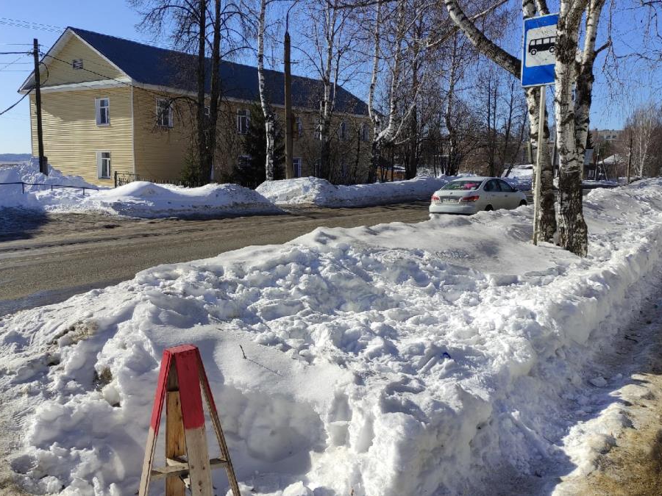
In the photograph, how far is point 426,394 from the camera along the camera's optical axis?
3715mm

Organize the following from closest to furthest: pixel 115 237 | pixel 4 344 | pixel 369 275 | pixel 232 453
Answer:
pixel 232 453, pixel 4 344, pixel 369 275, pixel 115 237

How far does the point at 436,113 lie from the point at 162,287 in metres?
34.1

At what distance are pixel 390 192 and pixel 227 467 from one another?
27.8m

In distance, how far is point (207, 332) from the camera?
419 centimetres

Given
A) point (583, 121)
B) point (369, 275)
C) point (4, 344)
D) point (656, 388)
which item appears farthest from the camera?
point (583, 121)

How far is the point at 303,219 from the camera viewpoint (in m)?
18.2

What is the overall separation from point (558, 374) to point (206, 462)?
3.38 m

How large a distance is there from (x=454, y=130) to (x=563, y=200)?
1214 inches

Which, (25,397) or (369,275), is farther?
(369,275)

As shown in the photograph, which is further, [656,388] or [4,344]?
[656,388]

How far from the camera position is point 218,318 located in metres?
4.60

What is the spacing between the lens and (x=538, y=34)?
8.67 metres

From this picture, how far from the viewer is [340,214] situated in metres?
20.1

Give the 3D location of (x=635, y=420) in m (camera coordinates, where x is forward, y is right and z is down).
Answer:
(4.36, 2.23, 1.27)

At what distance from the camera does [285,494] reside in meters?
3.06

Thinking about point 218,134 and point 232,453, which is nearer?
point 232,453

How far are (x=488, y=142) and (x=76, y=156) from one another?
97.8 feet

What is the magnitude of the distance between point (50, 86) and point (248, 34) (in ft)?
50.4

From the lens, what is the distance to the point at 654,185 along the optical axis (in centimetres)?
2835

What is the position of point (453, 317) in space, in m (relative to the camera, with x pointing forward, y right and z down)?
(5.41, 1.13, 0.64)

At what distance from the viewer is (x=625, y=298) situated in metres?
7.88

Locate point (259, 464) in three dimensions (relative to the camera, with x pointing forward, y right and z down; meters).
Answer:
(3.40, -0.42, 1.27)
